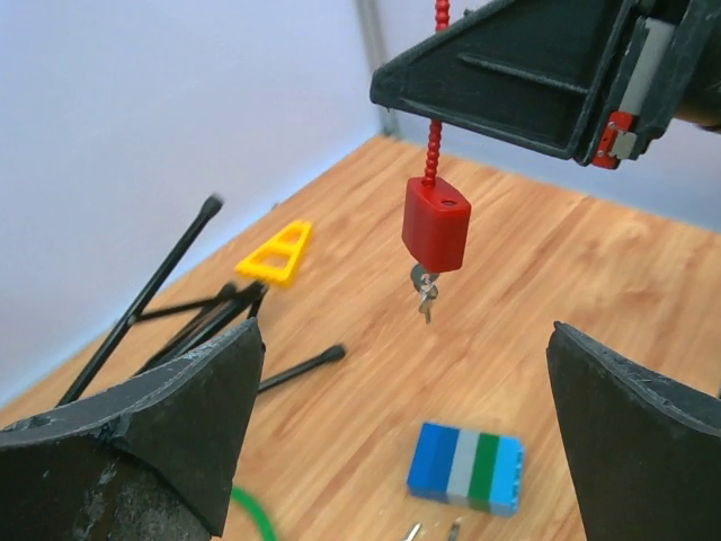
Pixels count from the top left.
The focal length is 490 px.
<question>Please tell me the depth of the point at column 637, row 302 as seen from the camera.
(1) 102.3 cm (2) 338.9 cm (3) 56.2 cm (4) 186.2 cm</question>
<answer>(3) 56.2 cm</answer>
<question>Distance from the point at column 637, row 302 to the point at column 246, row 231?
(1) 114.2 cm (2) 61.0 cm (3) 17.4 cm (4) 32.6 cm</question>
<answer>(2) 61.0 cm</answer>
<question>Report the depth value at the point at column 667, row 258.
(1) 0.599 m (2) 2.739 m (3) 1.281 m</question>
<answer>(1) 0.599 m</answer>
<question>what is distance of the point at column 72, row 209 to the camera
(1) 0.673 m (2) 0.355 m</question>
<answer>(1) 0.673 m</answer>
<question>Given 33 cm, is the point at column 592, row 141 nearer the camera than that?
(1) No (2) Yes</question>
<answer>(2) Yes</answer>
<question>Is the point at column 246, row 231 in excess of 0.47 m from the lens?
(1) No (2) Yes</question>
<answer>(2) Yes</answer>
